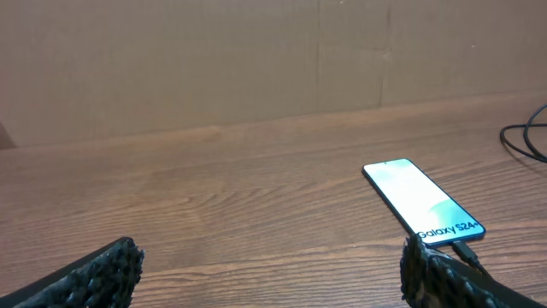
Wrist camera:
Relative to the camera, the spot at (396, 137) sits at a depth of 50.5 cm.
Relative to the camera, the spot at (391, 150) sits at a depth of 46.8 cm.
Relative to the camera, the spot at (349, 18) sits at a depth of 54.7 cm.
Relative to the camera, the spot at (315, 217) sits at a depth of 34.5 cm.
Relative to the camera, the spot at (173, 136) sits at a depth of 58.9 cm.
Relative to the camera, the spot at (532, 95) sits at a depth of 62.3 cm.
